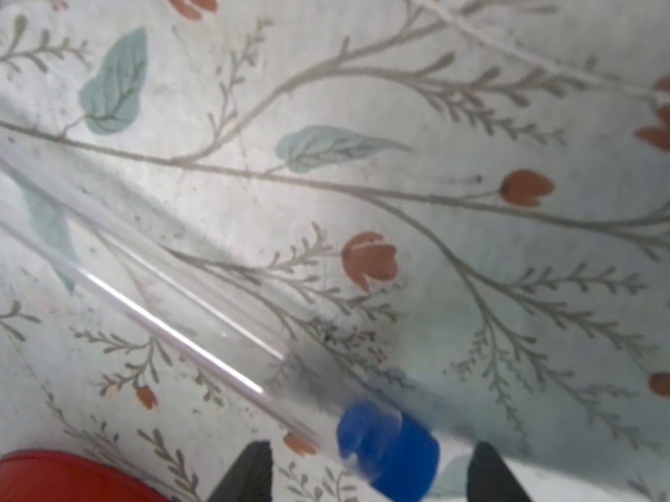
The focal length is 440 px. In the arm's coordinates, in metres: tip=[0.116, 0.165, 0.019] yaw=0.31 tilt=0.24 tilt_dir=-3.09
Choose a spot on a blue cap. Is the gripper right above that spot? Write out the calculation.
Blue cap: pixel (390, 444)
Going straight down, the gripper lands at: (365, 466)
Gap right in the image: about 0.005 m
Gap up in the image: about 0.006 m
Image right, in the arm's axes = (cos(yaw), sin(yaw)) = (cos(0.31), sin(0.31)) = (0.952, 0.305)
Image up, in the arm's axes = (-sin(yaw), cos(yaw)) = (-0.305, 0.952)
Move = gap right * image right + gap up * image up = 0.005 * (0.952, 0.305) + 0.006 * (-0.305, 0.952) = (0.003, 0.007) m
New position = tip + move = (0.116, 0.165) + (0.003, 0.007) = (0.119, 0.172) m
Distance to move = sqrt(0.003^2 + 0.007^2) = 0.008 m
Lined up (within 0.02 m)? 0.008 < 0.02, so yes
